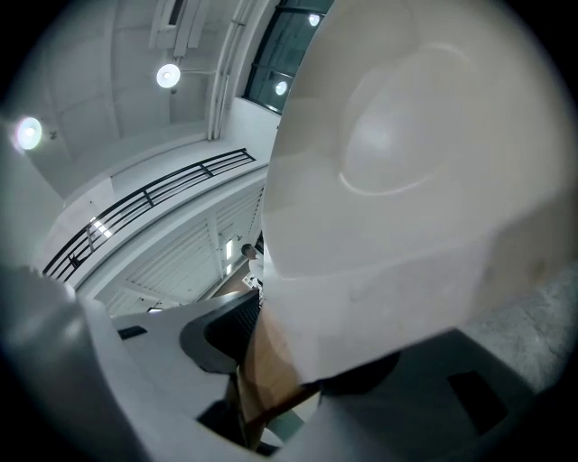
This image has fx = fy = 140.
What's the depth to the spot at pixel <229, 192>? 2.12m.
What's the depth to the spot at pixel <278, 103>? 2.42m.
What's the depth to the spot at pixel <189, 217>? 1.63m.
